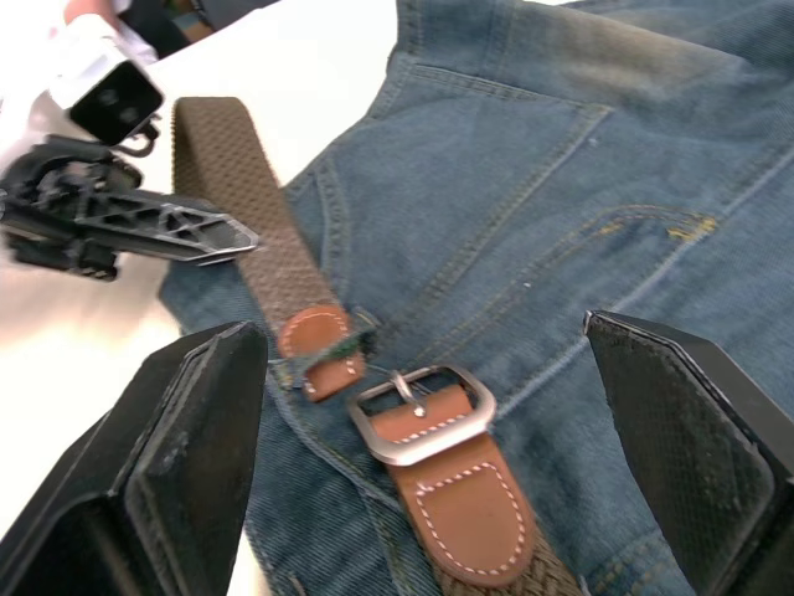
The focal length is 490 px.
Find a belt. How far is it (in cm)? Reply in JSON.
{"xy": [469, 512], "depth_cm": 12.8}
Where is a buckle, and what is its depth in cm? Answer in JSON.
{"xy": [398, 453], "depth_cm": 13.6}
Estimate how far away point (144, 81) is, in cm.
19.7
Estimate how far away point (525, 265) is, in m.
0.189
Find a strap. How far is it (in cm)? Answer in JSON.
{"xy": [221, 167], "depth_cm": 23.7}
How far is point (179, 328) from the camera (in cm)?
22.5
